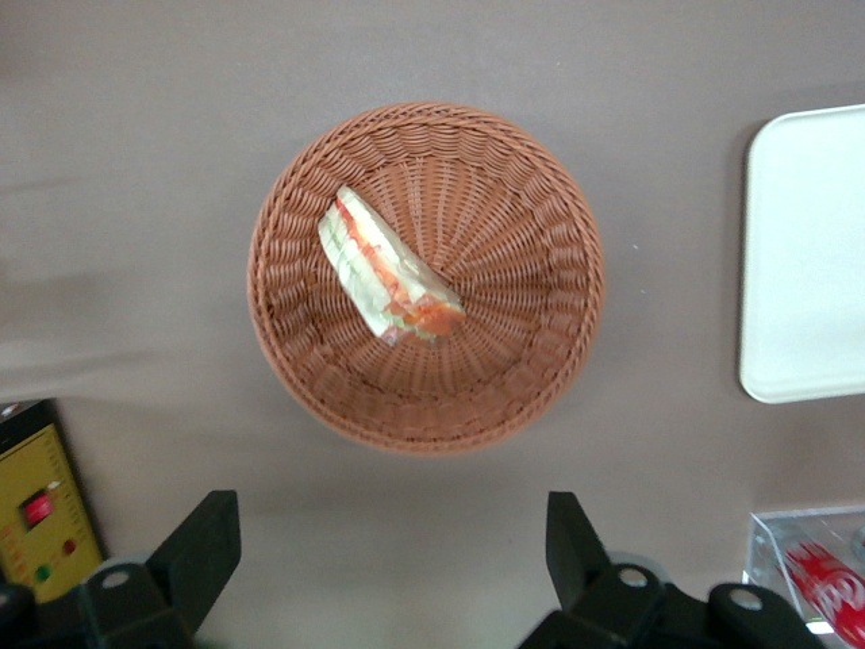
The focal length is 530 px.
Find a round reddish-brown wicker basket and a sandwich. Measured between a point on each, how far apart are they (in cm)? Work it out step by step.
Round reddish-brown wicker basket: pixel (542, 337), depth: about 47.5 cm
Sandwich: pixel (385, 268), depth: about 38.7 cm
Difference across the image: about 14.3 cm
Depth difference = 47.5 - 38.7 = 8.8 cm
Distance = sqrt(difference across the image^2 + depth difference^2) = sqrt(14.3^2 + 8.8^2) = 16.8 cm
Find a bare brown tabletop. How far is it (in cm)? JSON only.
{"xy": [392, 540], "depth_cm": 56.1}
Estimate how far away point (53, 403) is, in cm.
51.5
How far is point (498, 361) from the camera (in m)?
0.49
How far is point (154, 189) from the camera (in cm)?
46.2
